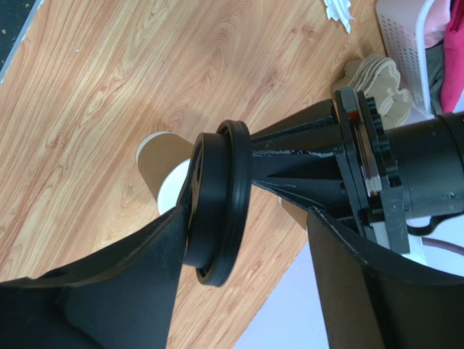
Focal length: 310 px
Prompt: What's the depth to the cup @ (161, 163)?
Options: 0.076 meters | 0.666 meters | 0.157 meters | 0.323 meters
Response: 0.323 meters

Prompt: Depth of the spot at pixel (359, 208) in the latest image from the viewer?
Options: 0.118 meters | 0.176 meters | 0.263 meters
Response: 0.176 meters

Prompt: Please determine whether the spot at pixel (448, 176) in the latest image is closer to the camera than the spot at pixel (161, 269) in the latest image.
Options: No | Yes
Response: No

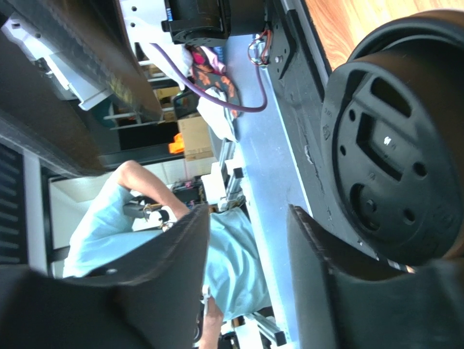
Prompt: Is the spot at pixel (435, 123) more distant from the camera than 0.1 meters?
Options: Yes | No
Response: No

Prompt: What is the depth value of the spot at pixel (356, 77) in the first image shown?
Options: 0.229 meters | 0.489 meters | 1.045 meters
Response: 0.489 meters

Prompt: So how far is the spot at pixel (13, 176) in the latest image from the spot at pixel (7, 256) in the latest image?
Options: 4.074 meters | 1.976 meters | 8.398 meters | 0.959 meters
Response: 0.959 meters

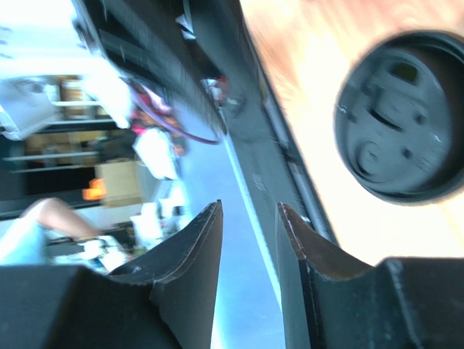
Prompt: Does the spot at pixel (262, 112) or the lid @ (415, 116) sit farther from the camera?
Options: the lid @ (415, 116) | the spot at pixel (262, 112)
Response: the spot at pixel (262, 112)

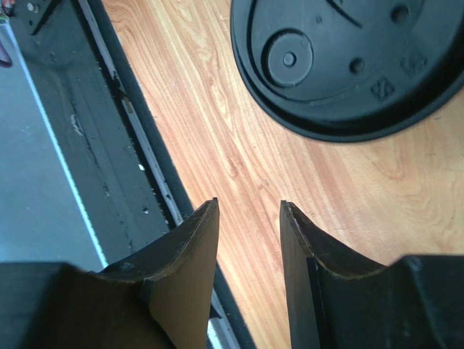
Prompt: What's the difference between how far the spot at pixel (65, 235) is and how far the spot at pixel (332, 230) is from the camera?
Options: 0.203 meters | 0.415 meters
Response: 0.203 meters

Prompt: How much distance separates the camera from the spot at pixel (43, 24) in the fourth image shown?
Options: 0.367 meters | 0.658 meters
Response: 0.367 meters

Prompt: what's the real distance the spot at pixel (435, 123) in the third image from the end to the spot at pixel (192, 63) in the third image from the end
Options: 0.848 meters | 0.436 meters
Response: 0.848 meters

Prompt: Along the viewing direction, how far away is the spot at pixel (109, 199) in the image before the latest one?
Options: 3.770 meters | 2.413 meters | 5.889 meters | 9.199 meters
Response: 3.770 meters

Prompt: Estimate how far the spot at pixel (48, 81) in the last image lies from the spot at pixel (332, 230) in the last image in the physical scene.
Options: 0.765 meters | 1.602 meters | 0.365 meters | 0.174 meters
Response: 0.365 meters

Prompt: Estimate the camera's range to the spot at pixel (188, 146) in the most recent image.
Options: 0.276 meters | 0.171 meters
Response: 0.276 meters

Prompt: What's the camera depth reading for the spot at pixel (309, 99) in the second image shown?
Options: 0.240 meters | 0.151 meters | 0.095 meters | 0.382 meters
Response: 0.382 meters

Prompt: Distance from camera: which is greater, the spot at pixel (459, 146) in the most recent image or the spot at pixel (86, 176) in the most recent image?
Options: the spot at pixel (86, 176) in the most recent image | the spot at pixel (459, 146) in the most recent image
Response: the spot at pixel (86, 176) in the most recent image

